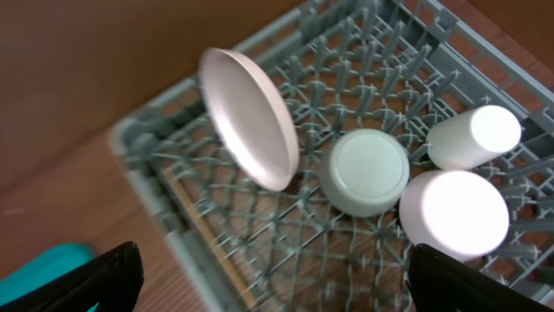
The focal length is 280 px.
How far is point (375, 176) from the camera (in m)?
0.341
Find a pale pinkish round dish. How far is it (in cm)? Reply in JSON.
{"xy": [250, 117], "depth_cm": 35.2}
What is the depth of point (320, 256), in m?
0.395
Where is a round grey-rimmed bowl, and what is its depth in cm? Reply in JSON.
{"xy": [368, 172], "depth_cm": 34.2}
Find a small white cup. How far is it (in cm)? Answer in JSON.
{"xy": [476, 137], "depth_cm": 31.6}
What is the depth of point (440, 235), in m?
0.315
